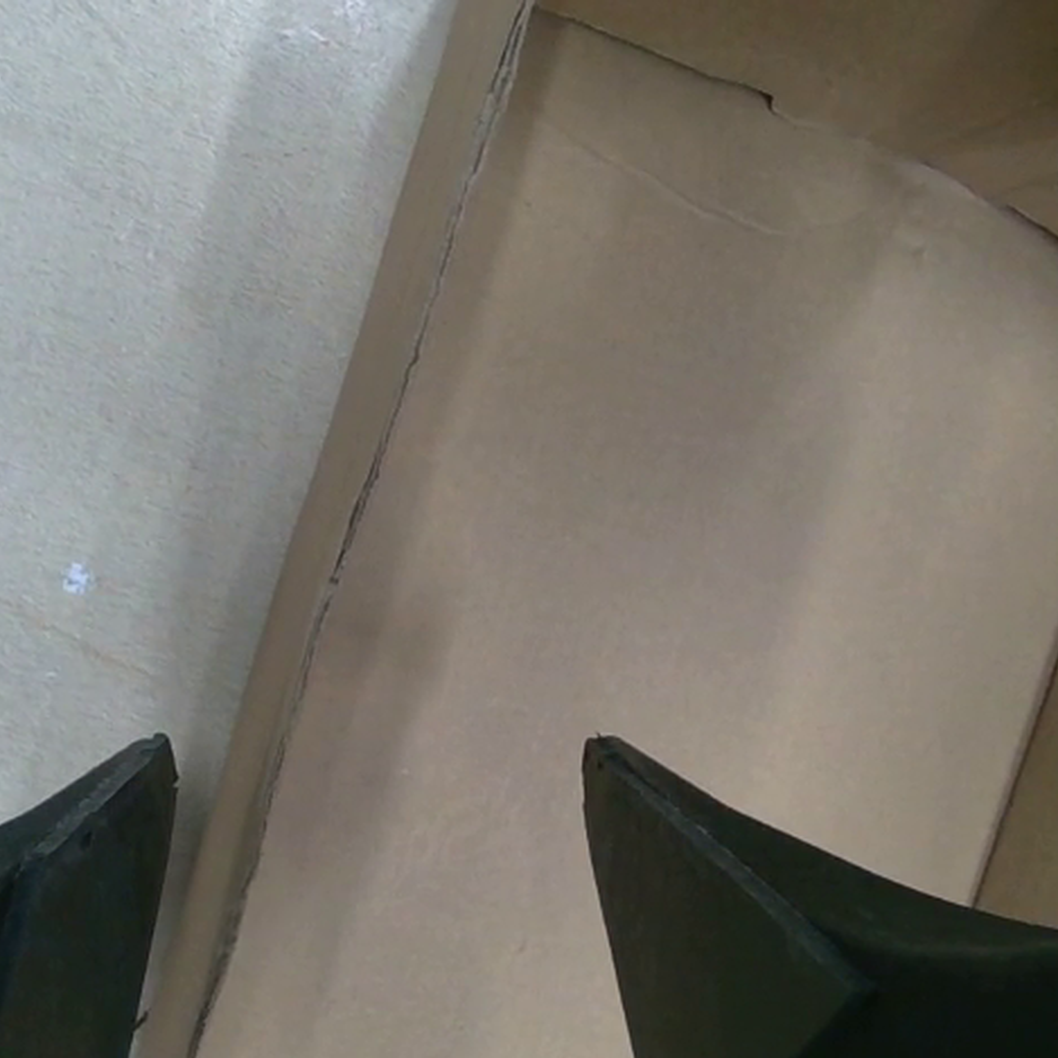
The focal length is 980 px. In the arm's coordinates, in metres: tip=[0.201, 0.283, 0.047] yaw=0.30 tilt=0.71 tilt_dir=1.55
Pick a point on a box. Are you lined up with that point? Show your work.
Box: pixel (822, 490)
Where the gripper would land if lowered straight down: (332, 668)
Gap right in the picture ~ 0.104 m
Gap up in the picture ~ 0.032 m
Picture right, in the arm's axes = (cos(yaw), sin(yaw)) = (cos(0.30), sin(0.30)) = (0.955, 0.296)
Picture up, in the arm's axes = (-sin(yaw), cos(yaw)) = (-0.296, 0.955)
Move = gap right * picture right + gap up * picture up = 0.104 * (0.955, 0.296) + 0.032 * (-0.296, 0.955) = (0.090, 0.061) m
Target = tip + move = (0.201, 0.283) + (0.090, 0.061) = (0.291, 0.344) m
Length of the move = sqrt(0.090**2 + 0.061**2) = 0.109 m
Lined up (within 0.02 m)? 0.109 >= 0.02, so no
